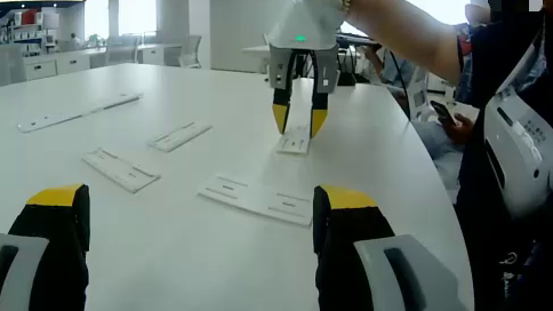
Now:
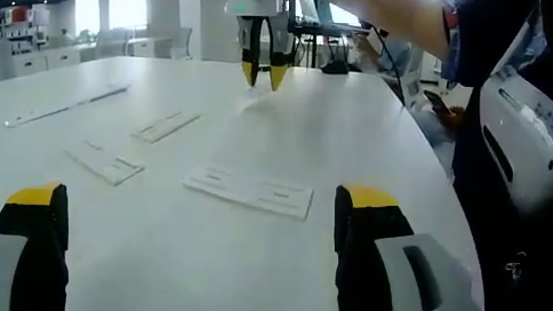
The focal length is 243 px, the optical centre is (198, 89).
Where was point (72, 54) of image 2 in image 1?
[81, 58]
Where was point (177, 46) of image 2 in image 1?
[186, 53]
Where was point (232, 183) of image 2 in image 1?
[244, 192]
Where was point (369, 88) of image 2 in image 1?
[375, 100]
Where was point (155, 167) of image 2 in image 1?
[171, 176]
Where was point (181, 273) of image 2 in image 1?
[197, 276]
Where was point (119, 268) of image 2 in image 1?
[139, 270]
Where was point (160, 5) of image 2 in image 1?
[170, 12]
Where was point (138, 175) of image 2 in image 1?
[155, 183]
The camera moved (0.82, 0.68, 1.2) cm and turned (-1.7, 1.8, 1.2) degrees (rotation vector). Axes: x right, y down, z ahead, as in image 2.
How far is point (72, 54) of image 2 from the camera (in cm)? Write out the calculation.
Same point in image 1: (81, 58)
Lens distortion: too large to triangulate
Depth ≈ 225.3 cm
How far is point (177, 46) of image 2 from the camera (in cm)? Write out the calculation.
Same point in image 1: (186, 53)
Lens distortion: small
Corrected for the turn = (186, 53) rotated by (1.7, -1.8, -1.2) degrees = (177, 46)
Shift in x = 177 - 177 = 0 px, too small to triangulate
Depth ≈ 346.2 cm
